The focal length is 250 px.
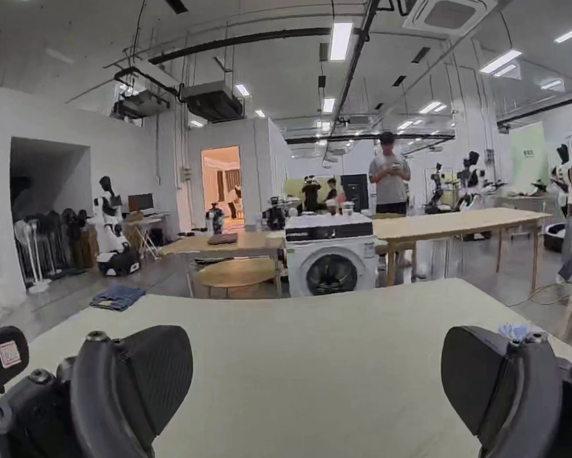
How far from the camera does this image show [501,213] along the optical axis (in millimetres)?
1747

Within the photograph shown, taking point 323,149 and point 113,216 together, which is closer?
point 113,216

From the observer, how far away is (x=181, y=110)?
5928 mm

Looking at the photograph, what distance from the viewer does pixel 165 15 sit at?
378.8 cm

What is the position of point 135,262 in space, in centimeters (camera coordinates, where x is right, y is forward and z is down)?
(-243.2, 357.6, 57.5)

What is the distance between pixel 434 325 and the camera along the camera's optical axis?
75.4cm

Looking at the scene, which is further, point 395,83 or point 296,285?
point 395,83

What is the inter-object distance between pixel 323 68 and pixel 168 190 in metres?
6.29

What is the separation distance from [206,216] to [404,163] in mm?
2931

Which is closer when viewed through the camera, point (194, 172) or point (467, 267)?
point (467, 267)

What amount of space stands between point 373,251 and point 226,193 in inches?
237.98

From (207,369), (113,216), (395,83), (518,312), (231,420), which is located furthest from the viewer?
(395,83)

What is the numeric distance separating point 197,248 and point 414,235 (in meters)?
1.50

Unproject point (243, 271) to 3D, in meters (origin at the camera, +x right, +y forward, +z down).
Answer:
(-0.371, 2.130, 0.366)

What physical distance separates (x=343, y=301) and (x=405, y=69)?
9198 mm

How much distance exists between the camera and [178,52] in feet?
11.09

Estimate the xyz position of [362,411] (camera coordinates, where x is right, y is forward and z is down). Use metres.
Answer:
(0.163, 0.467, 0.435)

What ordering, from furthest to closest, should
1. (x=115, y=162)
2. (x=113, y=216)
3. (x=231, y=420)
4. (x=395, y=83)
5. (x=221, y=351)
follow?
(x=395, y=83) → (x=115, y=162) → (x=113, y=216) → (x=221, y=351) → (x=231, y=420)

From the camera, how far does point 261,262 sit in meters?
2.34

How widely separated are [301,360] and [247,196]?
6.13m

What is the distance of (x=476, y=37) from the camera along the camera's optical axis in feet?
13.17

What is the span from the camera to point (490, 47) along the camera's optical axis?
13.666 ft

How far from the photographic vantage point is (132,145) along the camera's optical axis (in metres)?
5.21
